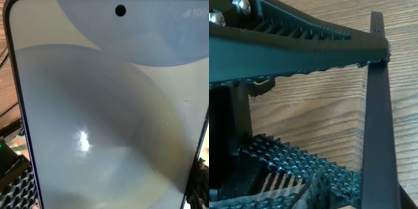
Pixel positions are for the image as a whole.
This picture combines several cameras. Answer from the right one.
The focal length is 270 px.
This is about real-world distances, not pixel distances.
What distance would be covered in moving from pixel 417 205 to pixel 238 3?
9.97 inches

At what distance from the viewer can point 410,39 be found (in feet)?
1.094

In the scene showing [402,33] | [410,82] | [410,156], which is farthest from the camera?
[402,33]

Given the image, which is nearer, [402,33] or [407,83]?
[407,83]

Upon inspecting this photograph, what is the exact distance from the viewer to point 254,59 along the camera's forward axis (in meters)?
0.092

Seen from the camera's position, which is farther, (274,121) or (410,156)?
(274,121)

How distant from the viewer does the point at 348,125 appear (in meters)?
0.330

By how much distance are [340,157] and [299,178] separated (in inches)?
6.94

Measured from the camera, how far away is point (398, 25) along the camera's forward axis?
347 millimetres

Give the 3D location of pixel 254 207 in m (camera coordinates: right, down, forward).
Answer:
(-0.027, 0.048, 0.136)

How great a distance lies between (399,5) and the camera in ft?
1.167

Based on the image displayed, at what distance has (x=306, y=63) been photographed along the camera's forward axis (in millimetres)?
96

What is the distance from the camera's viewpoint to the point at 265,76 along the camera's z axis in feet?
0.314

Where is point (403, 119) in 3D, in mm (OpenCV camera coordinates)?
(104, 18, 305)

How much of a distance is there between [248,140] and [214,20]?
9.6cm

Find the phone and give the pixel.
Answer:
(378, 133)

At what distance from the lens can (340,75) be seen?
357 millimetres

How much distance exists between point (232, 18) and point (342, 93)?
246mm
